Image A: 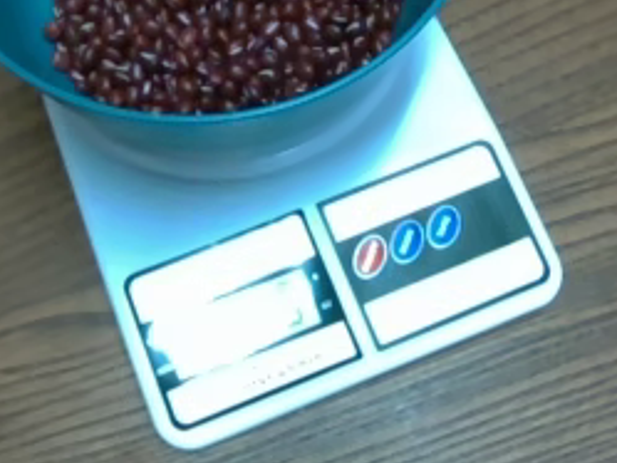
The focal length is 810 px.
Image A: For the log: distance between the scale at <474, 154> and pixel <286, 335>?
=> Around 9.4 centimeters
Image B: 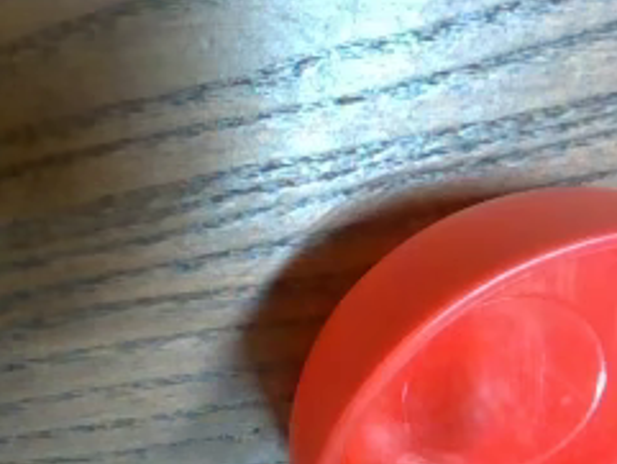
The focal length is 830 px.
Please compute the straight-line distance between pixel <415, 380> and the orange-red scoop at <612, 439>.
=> Around 2.9 centimeters
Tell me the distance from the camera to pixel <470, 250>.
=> Around 9.0 centimeters
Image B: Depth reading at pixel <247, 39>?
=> Around 10.6 centimeters
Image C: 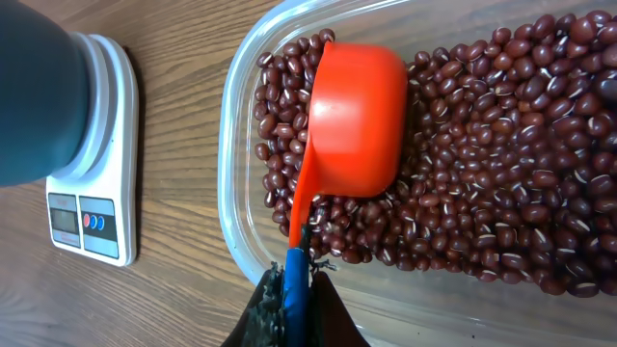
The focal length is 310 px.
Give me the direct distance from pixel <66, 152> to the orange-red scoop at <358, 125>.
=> Around 26.6 centimeters
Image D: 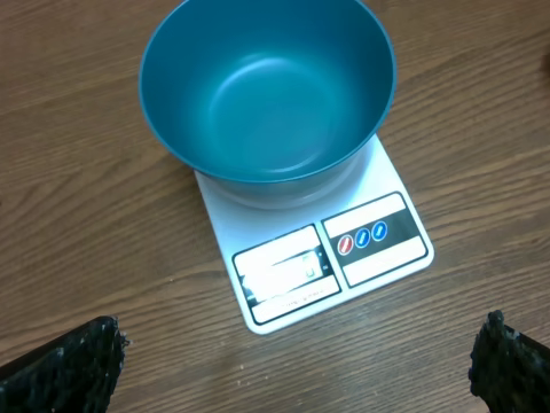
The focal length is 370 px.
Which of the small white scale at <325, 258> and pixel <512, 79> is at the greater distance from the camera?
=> Pixel <512, 79>
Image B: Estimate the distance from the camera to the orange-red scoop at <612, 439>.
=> Around 12.0 centimeters
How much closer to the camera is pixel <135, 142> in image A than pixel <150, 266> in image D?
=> 5.2 centimeters
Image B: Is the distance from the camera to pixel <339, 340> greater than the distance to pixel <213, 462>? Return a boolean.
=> False
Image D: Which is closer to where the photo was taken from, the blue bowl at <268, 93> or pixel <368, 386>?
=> Pixel <368, 386>
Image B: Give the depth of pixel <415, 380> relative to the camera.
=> Around 11.5 centimeters
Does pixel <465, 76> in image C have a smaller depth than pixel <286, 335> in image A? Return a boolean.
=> True
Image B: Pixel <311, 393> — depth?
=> Around 9.6 centimeters
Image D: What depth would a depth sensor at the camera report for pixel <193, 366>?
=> Around 27.8 centimeters
